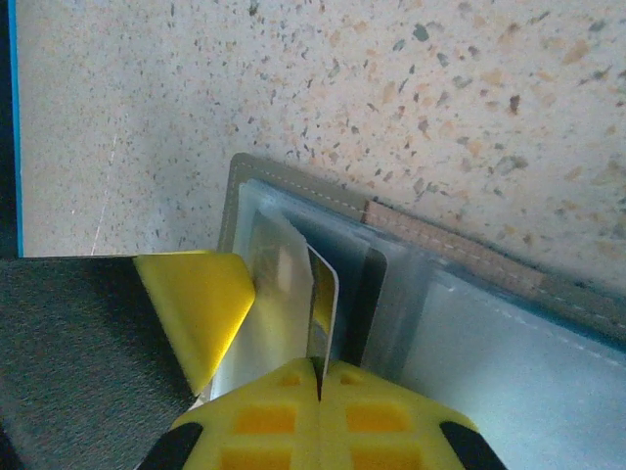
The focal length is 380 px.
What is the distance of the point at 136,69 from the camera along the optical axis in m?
0.207

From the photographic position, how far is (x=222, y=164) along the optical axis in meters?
0.151

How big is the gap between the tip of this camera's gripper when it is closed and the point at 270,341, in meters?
0.036

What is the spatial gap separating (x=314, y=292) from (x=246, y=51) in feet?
0.300

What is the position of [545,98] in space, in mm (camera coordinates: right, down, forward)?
(44, -27, 73)

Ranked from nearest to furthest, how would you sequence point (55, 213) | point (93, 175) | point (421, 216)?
point (421, 216) → point (93, 175) → point (55, 213)

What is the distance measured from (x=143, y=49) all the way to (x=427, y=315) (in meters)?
0.199

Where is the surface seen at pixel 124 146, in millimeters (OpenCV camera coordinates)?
(-111, -54, 223)

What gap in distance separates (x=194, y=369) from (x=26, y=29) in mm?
487

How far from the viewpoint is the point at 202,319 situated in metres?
0.095

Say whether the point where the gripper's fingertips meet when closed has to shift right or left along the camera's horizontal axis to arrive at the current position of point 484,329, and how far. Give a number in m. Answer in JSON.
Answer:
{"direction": "right", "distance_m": 0.034}

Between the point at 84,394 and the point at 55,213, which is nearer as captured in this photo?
the point at 84,394

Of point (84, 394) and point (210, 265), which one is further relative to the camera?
point (210, 265)

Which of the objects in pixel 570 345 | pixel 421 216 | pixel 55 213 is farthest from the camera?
pixel 55 213

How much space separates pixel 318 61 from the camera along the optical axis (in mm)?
113

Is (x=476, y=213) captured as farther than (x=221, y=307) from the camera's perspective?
No

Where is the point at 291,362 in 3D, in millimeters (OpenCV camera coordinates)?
(-5, 29, 88)

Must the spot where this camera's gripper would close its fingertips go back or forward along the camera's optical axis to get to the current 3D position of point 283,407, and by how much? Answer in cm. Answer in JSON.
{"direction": "back", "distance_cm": 2.3}

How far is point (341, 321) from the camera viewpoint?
10.7 centimetres

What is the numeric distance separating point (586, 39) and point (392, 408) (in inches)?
2.96

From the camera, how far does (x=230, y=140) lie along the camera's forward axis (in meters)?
0.147

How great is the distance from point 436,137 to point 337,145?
0.100 feet

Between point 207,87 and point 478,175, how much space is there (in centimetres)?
11.9

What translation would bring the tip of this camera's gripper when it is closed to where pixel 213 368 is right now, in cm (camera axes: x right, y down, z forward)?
(-2.6, -0.3, 0.0)

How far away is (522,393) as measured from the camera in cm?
7.4

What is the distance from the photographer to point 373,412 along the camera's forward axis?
0.233 feet

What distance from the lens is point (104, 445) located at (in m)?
0.079
